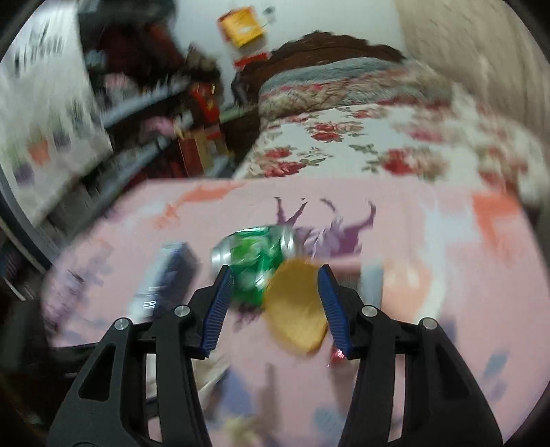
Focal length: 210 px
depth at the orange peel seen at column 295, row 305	7.3 in
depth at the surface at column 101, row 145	29.3 in
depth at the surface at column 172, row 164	59.3 in
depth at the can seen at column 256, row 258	8.6 in
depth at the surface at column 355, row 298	3.2 in
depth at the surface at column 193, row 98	62.9 in
